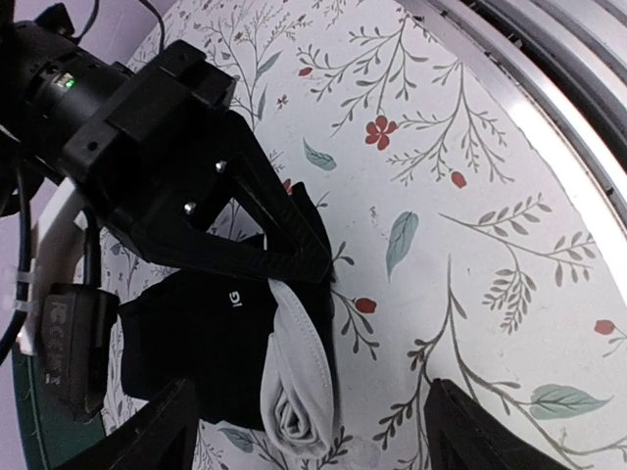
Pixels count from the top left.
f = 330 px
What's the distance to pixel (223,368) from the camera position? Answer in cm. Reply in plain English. The distance between the lens and pixel (223,368) is 17.6cm.
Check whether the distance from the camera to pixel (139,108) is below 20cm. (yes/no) Yes.
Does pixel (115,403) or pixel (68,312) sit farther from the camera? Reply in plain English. Seen from the camera, of pixel (115,403) and pixel (68,312) the further one is pixel (115,403).
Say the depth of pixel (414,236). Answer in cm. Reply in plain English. From the viewpoint of this photo, pixel (414,236) is 14.2cm away.
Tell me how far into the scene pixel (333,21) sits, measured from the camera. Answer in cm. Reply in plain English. From the lens, pixel (333,21) is about 20.2cm away.
